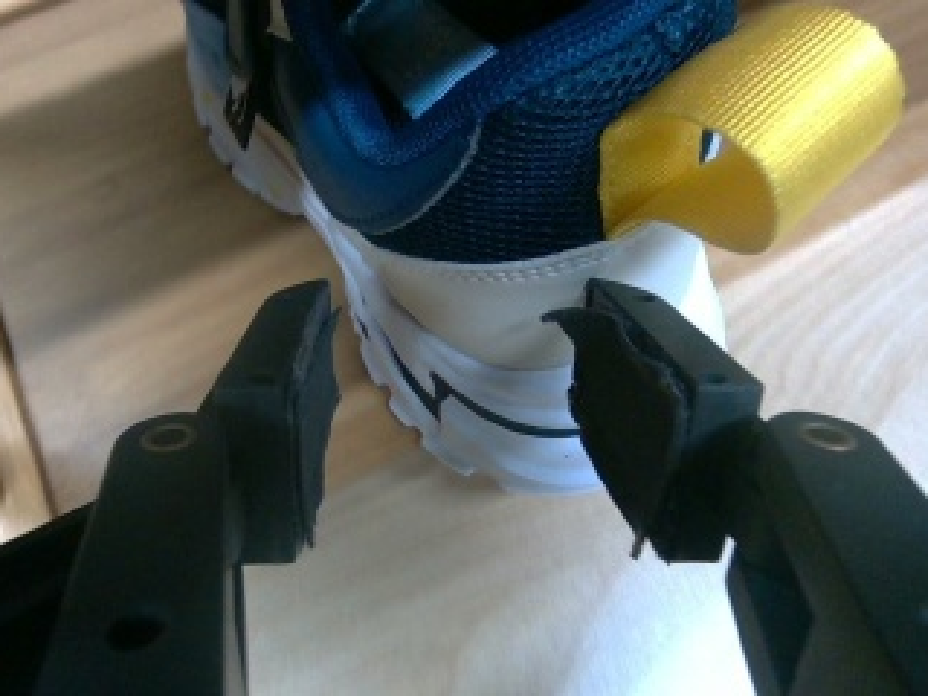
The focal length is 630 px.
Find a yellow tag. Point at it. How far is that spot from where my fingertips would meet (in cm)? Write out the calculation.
Where the fingertips would meet: at (442, 321), depth ~ 10.8 cm
Yellow tag: at (793, 88), depth ~ 8.8 cm
Forward = object depth - fingertip depth = 8.8 - 10.8 = -2.0 cm
Right of the fingertips ~ 4.8 cm
Down from the fingertips ~ -3.2 cm
Straight-line distance = sqrt(forward**2 + right**2 + down**2) = sqrt((-2.0)**2 + 4.8**2 + (-3.2)**2) = 6.1 cm
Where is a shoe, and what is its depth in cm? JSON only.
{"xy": [477, 236], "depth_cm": 11.6}
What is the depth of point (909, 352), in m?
0.175
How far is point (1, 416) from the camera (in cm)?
17.0
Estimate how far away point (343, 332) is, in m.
0.179
